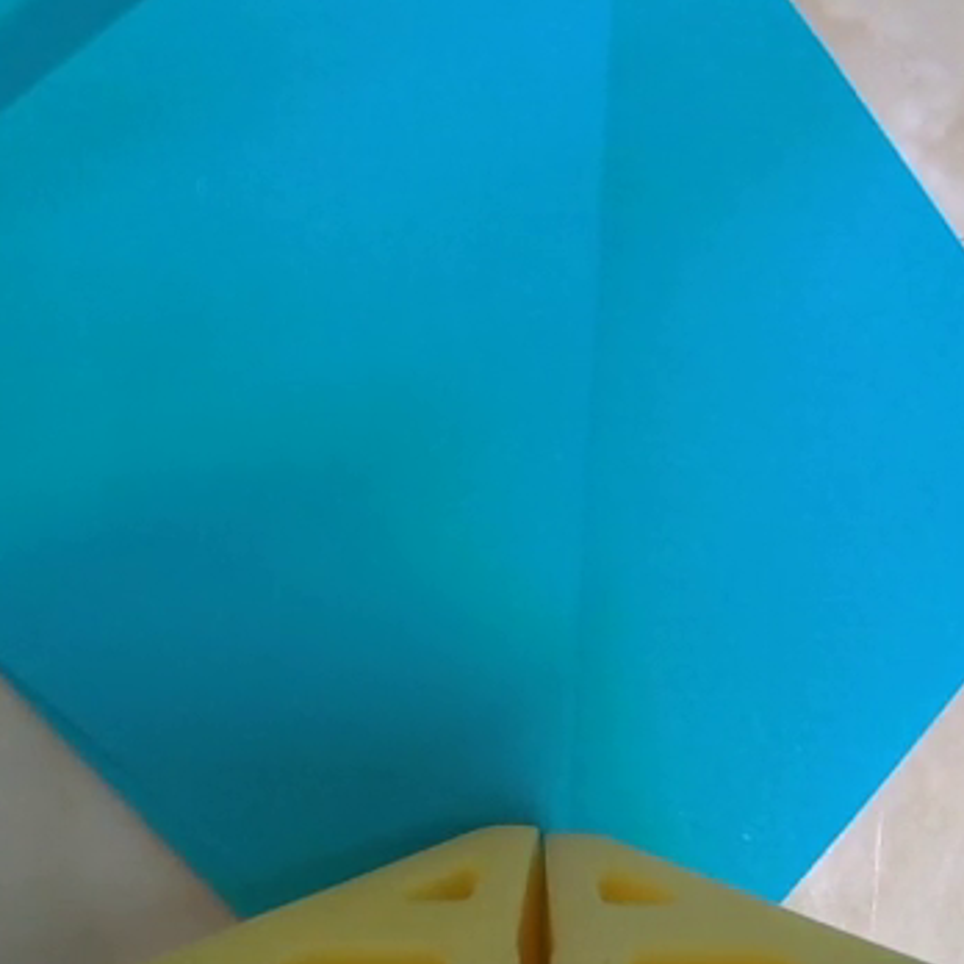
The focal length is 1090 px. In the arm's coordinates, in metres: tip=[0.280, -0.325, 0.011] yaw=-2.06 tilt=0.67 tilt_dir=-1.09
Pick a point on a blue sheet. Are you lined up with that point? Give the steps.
Blue sheet: pixel (444, 397)
Going straight down, the gripper lands at: (532, 883)
Error right in the image ~ -0.009 m
Error up in the image ~ 0.043 m
Image right, in the arm's axes = (cos(yaw), sin(yaw)) = (cos(-2.06), sin(-2.06)) = (-0.470, -0.883)
Image up, in the arm's axes = (-sin(yaw), cos(yaw)) = (0.883, -0.470)
Move = error right * image right + error up * image up = -0.009 * (-0.470, -0.883) + 0.043 * (0.883, -0.470) = (0.042, -0.012) m
Target = tip + move = (0.280, -0.325) + (0.042, -0.012) = (0.322, -0.337) m
Distance to move = sqrt(0.042**2 + (-0.012)**2) = 0.044 m
Lined up (within 0.02 m)? 0.044 >= 0.02, so no
